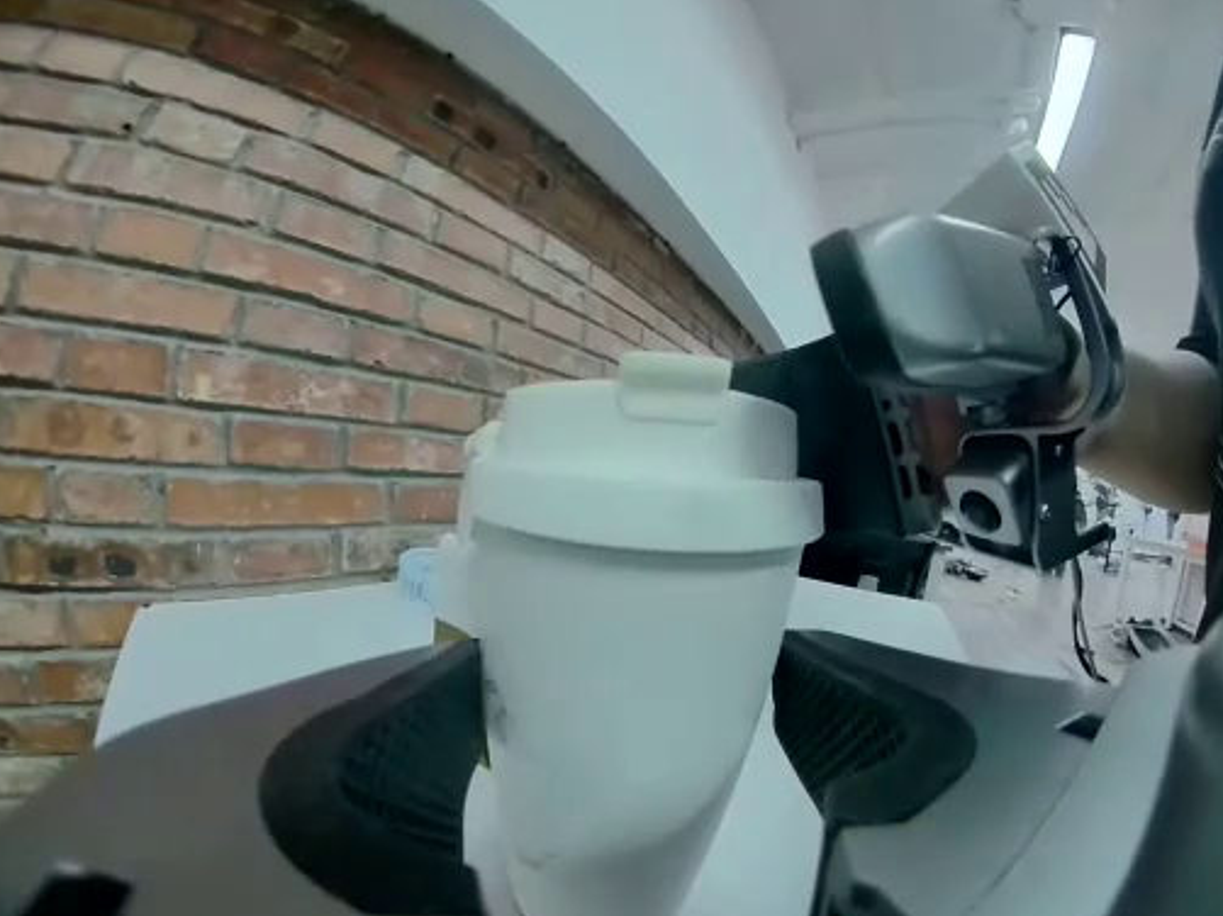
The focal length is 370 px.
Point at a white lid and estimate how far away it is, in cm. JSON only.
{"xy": [654, 459], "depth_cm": 5.8}
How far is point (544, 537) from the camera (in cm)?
5.9
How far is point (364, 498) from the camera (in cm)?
36.2
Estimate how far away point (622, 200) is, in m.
0.630
